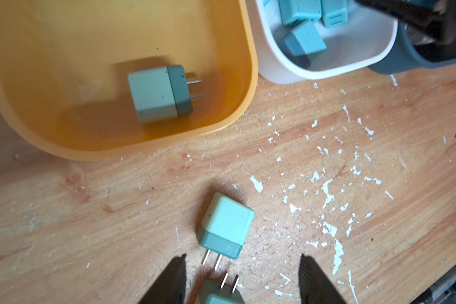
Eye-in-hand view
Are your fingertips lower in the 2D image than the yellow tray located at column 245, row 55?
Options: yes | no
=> yes
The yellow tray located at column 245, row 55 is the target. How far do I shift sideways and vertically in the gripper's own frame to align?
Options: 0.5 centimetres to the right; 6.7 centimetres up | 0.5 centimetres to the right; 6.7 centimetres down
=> 0.5 centimetres to the right; 6.7 centimetres up
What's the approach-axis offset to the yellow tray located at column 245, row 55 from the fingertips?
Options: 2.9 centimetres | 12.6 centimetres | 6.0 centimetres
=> 12.6 centimetres
